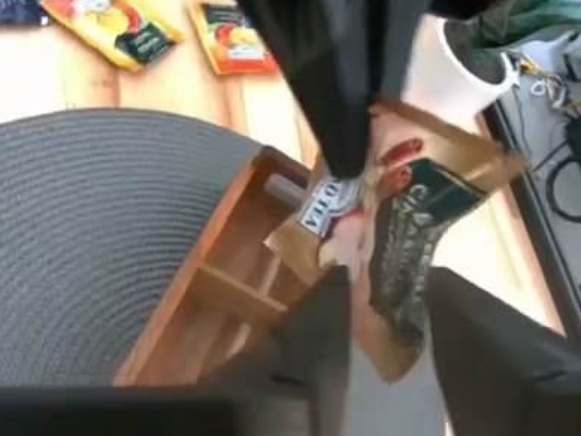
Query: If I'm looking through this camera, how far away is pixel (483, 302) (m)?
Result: It's about 0.082 m away.
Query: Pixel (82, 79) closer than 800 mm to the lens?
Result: yes
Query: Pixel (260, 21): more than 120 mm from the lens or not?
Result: yes
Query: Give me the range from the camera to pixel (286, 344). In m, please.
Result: The depth is 0.069 m.
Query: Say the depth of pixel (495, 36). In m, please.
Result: That's 0.400 m.
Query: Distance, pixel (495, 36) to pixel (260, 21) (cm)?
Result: 32.6 cm
